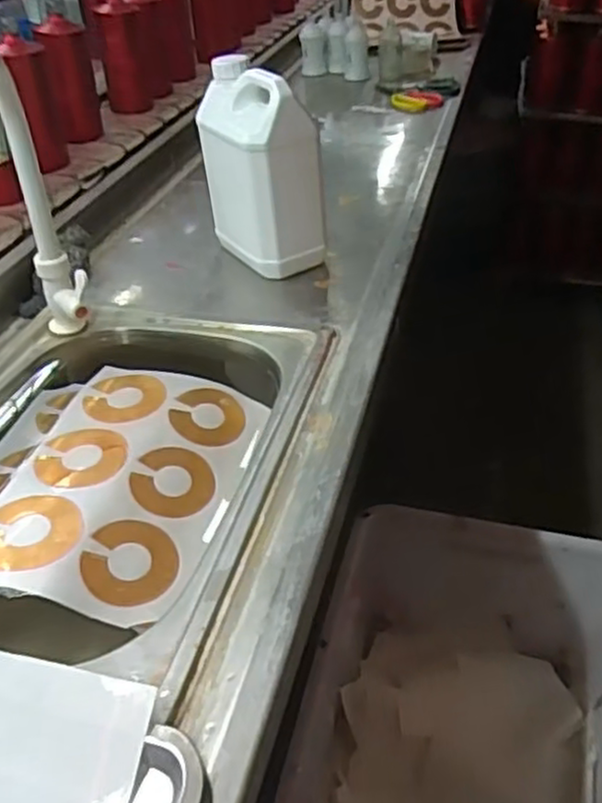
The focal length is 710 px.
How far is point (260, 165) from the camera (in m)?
0.832
